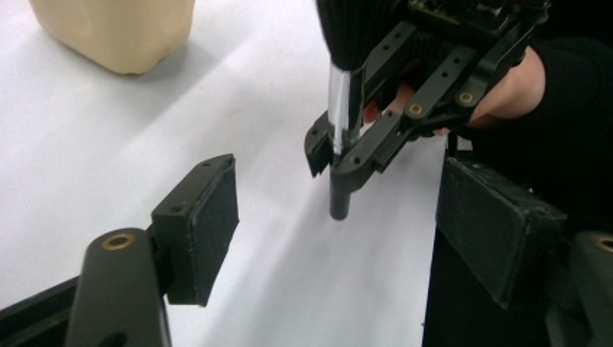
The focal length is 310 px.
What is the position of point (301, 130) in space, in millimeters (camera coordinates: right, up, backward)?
(-3, 36, -268)

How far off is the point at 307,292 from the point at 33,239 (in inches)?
6.10

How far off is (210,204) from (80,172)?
151 mm

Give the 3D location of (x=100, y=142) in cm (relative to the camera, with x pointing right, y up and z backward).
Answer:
(-13.1, 2.0, -19.9)

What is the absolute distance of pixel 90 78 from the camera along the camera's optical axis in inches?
8.55

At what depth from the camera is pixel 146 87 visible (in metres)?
0.231

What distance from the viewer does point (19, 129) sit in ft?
0.607

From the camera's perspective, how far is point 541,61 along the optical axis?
21.7cm

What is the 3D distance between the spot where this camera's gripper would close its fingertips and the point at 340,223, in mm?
131

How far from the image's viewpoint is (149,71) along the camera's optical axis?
23.8 cm

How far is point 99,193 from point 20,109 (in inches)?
2.89

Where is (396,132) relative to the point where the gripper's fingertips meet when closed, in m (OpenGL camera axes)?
(0.032, 0.025, -0.032)

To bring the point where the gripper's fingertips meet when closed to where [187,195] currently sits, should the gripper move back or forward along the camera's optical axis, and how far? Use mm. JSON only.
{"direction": "back", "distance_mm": 34}

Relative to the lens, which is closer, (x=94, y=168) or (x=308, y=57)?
(x=94, y=168)

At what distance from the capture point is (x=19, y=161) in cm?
17.7

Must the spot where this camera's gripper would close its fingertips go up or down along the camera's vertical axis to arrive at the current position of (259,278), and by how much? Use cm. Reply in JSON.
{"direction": "down", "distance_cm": 5.9}

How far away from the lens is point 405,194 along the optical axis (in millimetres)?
279

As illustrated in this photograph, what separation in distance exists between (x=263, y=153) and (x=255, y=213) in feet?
0.164

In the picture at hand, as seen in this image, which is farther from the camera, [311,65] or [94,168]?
[311,65]

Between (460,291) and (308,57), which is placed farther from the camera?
(308,57)

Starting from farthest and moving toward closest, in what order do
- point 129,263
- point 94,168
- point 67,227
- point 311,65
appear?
point 311,65 → point 94,168 → point 67,227 → point 129,263

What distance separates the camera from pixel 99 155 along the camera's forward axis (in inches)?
7.67

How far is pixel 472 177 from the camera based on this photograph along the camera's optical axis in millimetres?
87

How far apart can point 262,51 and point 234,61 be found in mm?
34

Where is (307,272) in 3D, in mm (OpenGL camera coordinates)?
(2, -67, -210)

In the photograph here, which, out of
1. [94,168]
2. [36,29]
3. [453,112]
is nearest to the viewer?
[453,112]

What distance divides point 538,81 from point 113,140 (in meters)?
0.290
